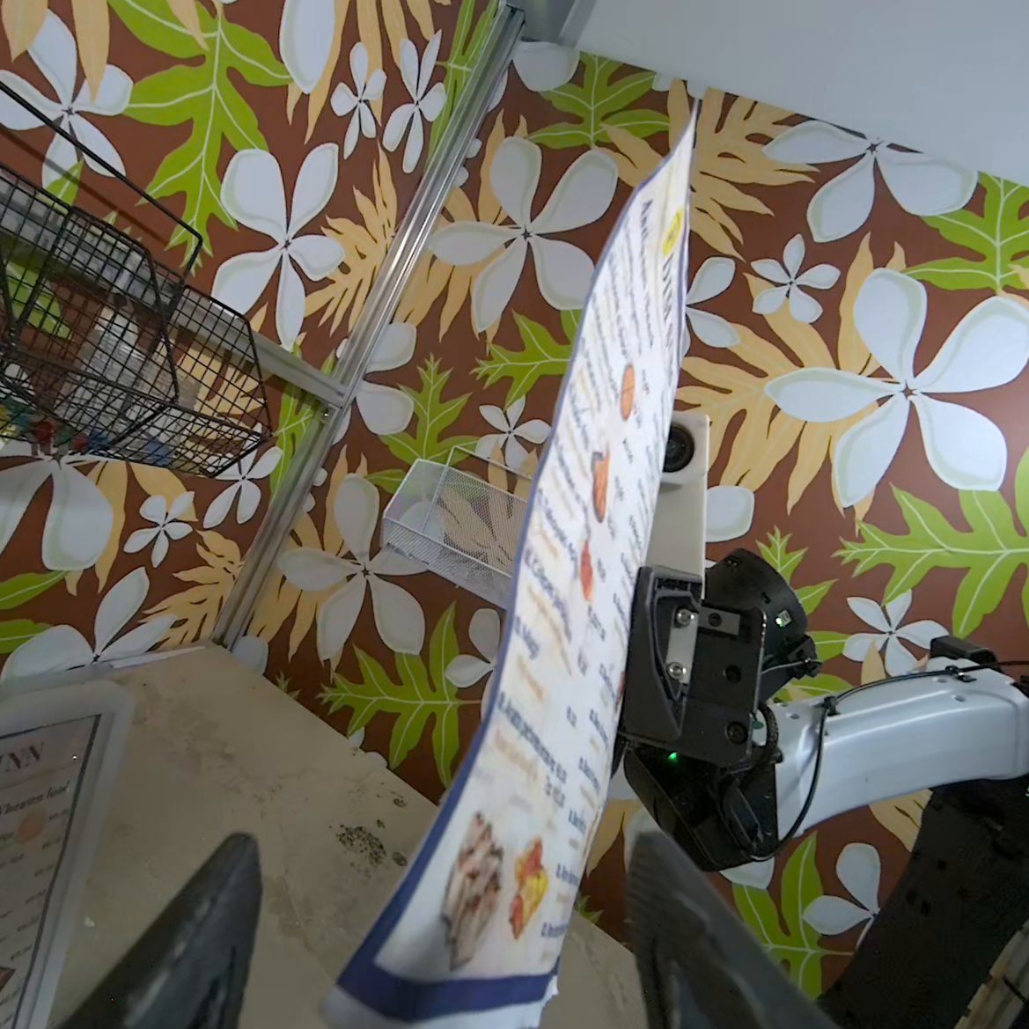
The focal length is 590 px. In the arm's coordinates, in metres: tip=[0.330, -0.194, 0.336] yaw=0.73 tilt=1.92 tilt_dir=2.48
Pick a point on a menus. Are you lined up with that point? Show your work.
Menus: at (449, 977)
Spot straight below the gripper: (454, 856)
Offset right in the image ≈ 0.006 m
Offset up in the image ≈ -0.004 m
Image right, in the arm's axes = (cos(yaw), sin(yaw)) = (cos(0.73), sin(0.73)) = (0.745, 0.667)
Image up, in the arm's axes = (-sin(yaw), cos(yaw)) = (-0.667, 0.745)
Move = offset right × image right + offset up × image up = 0.006 × (0.745, 0.667) + (-0.004) × (-0.667, 0.745) = (0.007, 0.001) m
Target = tip + move = (0.330, -0.194) + (0.007, 0.001) = (0.337, -0.193) m
Length of the move = √(0.007² + 0.001²) = 0.007 m
Lined up (within 0.02 m)? 0.007 < 0.02, so yes
